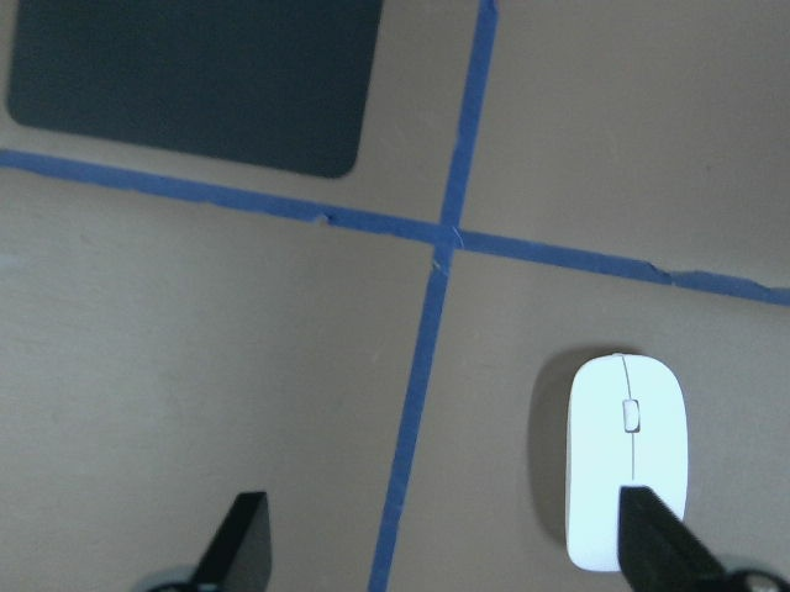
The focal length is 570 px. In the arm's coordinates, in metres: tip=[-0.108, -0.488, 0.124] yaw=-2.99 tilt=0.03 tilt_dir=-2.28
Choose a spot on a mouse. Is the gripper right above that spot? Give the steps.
Mouse: at (626, 463)
Going straight down, the gripper lands at: (416, 395)
Gap right in the picture ≈ 0.095 m
Gap up in the picture ≈ -0.028 m
Picture right, in the arm's axes = (cos(yaw), sin(yaw)) = (cos(-2.99), sin(-2.99)) = (-0.989, -0.151)
Picture up, in the arm's axes = (-sin(yaw), cos(yaw)) = (0.151, -0.989)
Move = gap right × picture right + gap up × picture up = 0.095 × (-0.989, -0.151) + (-0.028) × (0.151, -0.989) = (-0.098, 0.013) m
Target = tip + move = (-0.108, -0.488) + (-0.098, 0.013) = (-0.206, -0.475) m
Length of the move = √((-0.098)² + 0.013²) = 0.099 m
Lined up (within 0.02 m)? 0.099 ≥ 0.02, so no
